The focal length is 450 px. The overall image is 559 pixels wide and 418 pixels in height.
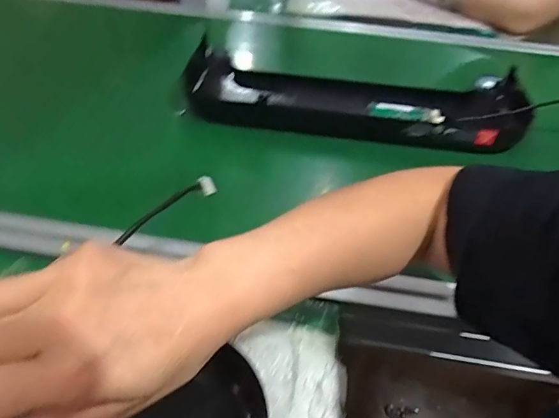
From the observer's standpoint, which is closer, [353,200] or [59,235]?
[353,200]

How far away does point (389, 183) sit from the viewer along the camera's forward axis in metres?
0.340

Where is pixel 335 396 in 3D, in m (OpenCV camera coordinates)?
(0.043, 0.143, 0.345)

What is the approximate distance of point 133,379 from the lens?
0.648ft

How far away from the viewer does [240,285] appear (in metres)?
0.245

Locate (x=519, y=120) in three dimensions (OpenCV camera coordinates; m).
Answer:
(0.336, -0.125, 0.634)

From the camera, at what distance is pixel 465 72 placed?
2.840 feet

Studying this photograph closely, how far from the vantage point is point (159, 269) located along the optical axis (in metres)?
0.232

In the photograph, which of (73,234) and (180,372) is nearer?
(180,372)

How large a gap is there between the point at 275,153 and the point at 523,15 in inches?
25.36

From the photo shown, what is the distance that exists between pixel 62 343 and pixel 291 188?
44.6cm

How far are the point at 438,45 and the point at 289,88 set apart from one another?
378mm

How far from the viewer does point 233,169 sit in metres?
0.611

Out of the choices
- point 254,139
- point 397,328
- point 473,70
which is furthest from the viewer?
point 473,70

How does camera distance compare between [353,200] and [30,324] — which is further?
[353,200]

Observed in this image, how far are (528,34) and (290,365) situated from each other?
0.886 metres

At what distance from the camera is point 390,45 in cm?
90.6

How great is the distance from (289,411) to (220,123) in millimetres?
421

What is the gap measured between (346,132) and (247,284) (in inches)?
15.64

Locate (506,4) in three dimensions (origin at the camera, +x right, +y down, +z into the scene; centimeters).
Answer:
(44.5, -40.3, 88.7)

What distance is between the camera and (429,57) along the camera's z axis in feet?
2.906

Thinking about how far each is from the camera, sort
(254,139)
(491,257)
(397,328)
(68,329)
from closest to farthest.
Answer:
(68,329) < (491,257) < (397,328) < (254,139)

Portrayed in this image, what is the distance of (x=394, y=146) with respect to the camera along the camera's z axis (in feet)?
1.982
